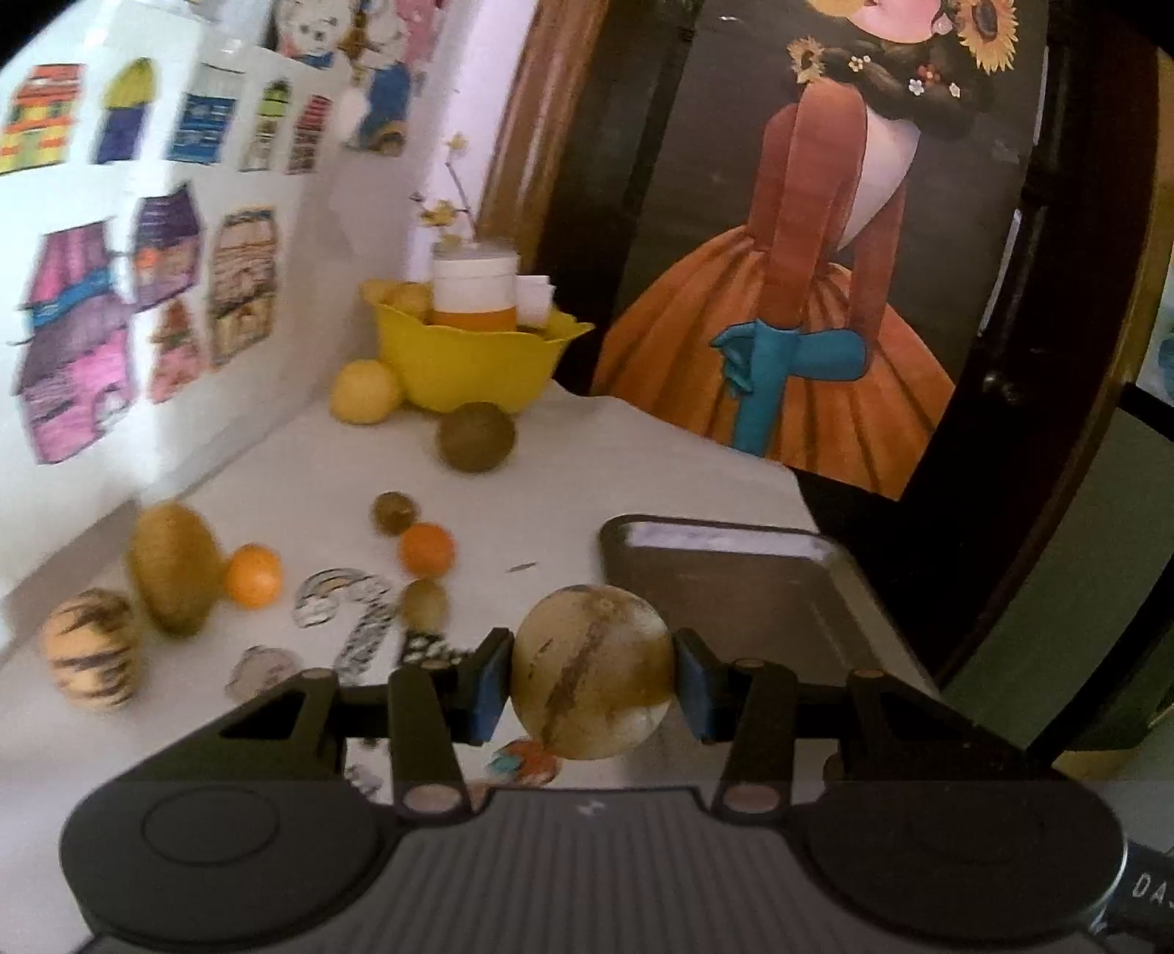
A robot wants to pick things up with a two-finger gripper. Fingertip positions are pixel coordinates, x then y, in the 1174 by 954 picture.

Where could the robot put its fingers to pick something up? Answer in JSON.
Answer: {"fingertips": [[379, 611], [467, 621]]}

